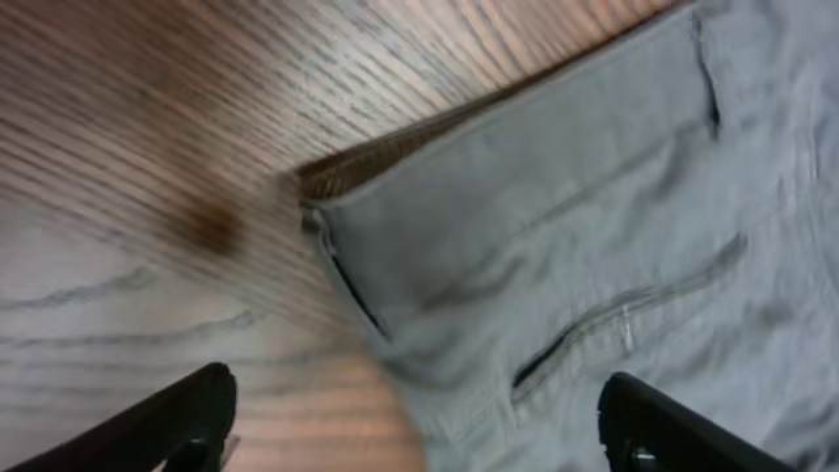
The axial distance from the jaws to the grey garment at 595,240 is 3.1 in.
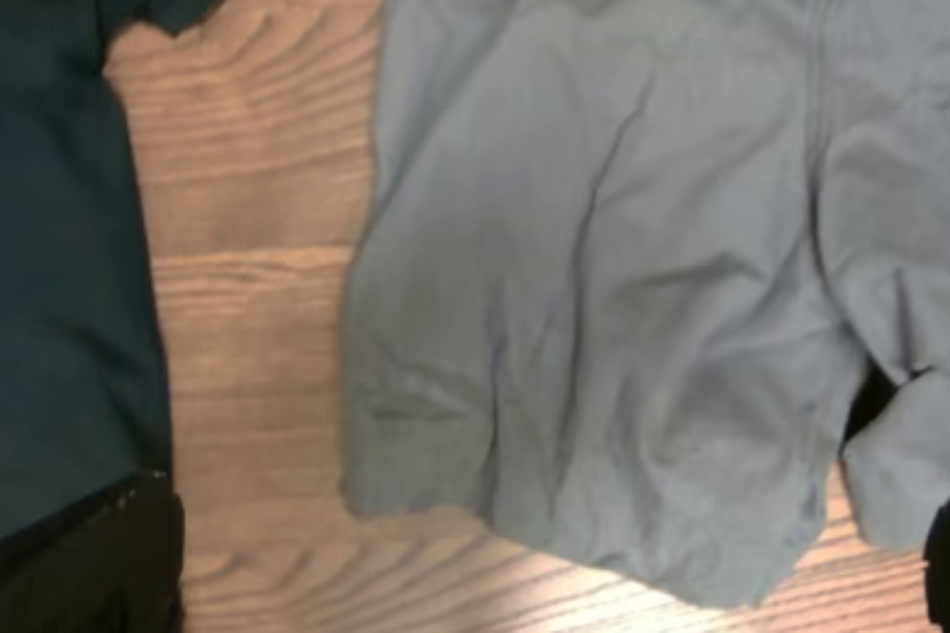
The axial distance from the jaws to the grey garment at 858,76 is 13.4 in.
